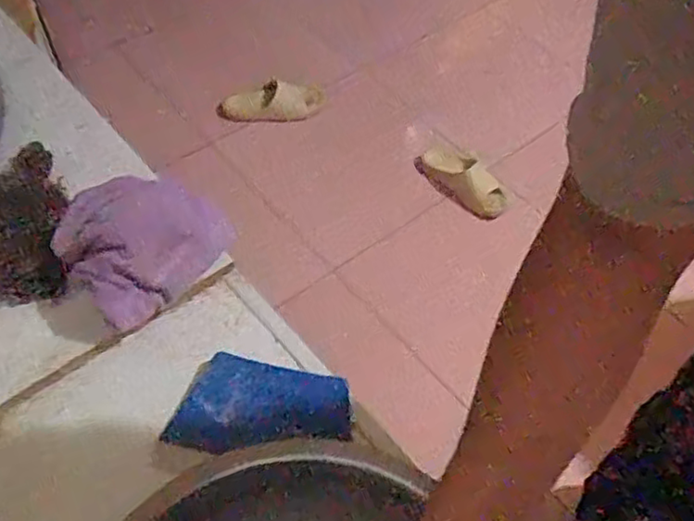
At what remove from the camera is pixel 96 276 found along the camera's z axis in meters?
0.62

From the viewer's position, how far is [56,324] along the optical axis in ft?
2.13

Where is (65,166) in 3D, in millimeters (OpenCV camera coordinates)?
(-323, -108, 757)

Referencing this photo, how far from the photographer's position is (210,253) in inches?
26.62

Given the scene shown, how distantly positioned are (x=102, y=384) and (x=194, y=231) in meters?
0.17

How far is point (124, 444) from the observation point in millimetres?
637

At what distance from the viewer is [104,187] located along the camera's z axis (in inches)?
25.41

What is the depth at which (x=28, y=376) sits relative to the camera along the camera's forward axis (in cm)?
62.5

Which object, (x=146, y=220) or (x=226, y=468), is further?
(x=146, y=220)

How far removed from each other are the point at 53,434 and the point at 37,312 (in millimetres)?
121

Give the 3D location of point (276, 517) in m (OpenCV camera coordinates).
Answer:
(-0.052, 0.190, 0.488)

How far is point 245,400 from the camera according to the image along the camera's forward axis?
619mm

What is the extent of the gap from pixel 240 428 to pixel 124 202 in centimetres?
24.6

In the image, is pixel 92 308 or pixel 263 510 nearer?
pixel 263 510

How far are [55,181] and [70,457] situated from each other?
0.31 m

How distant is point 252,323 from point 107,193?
0.626 feet

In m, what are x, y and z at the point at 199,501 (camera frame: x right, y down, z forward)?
(-0.109, 0.178, 0.489)

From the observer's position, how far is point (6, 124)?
27.75 inches

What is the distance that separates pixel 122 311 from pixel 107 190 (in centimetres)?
11.9

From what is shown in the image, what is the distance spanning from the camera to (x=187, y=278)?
0.67 meters

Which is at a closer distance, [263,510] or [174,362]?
[263,510]
